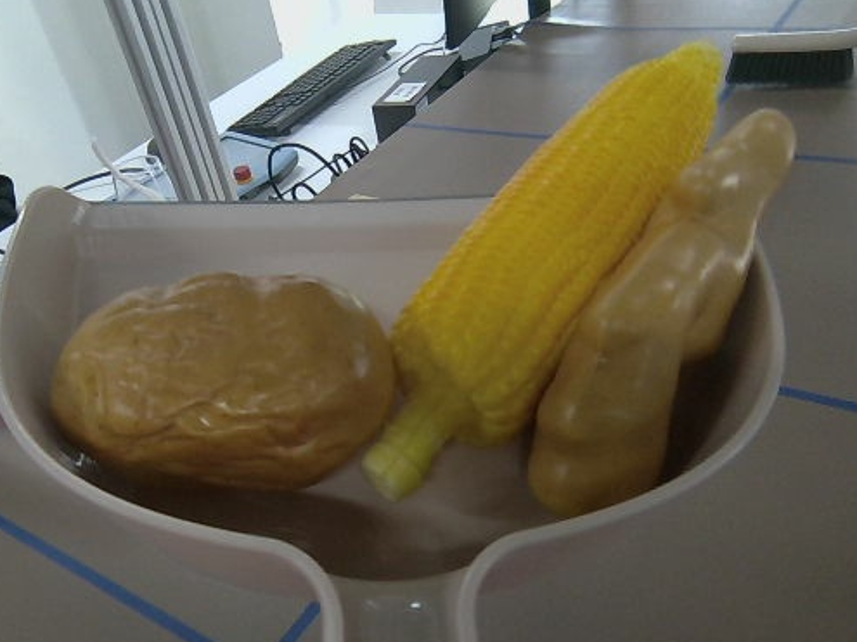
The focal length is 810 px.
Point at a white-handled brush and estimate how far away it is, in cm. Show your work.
Position in the image: (807, 57)
Edge pixels: (811, 32), (817, 84)
Size in pixels = sqrt((817 - 811)^2 + (84 - 32)^2) = 52 px
Real size: about 6.3 cm
Distance from the camera = focal length * real size / size in pixels = 810 * 6.3 / 52 = 98.1 cm
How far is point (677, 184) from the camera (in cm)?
19.8
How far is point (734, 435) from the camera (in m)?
0.175
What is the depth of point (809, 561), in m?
0.507
